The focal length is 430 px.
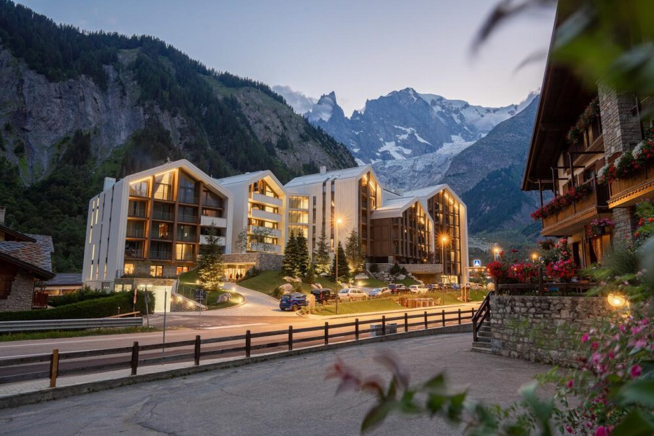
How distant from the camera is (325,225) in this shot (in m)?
76.2

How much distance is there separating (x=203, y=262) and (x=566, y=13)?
51.4 meters

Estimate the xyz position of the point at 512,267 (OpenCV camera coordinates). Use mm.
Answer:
(7018, 1869, 16125)

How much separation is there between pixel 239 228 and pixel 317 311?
3310 cm

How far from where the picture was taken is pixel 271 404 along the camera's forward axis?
9930 mm

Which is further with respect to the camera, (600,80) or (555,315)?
(555,315)

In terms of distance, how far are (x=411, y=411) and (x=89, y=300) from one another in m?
35.2

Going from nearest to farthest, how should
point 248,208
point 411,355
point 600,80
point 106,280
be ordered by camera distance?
point 600,80 < point 411,355 < point 106,280 < point 248,208

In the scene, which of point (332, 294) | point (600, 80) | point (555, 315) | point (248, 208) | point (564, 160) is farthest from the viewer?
point (248, 208)

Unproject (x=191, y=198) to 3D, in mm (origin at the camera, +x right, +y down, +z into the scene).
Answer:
(-19690, -2894, 61812)

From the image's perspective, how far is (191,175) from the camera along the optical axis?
203 ft

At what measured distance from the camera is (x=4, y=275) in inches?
1019

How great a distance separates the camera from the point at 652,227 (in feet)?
10.4

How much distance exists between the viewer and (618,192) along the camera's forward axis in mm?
14117

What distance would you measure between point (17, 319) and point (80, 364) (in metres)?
13.2

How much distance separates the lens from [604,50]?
2.13 feet

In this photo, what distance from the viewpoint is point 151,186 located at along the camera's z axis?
57500mm

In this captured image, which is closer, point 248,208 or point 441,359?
point 441,359

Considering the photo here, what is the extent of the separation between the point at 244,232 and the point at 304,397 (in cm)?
5506

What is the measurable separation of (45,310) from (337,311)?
21302mm

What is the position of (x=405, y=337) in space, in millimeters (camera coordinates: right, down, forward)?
(4281, 6483, 23141)

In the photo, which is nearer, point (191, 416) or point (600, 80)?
point (600, 80)

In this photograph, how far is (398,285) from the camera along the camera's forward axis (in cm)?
6112
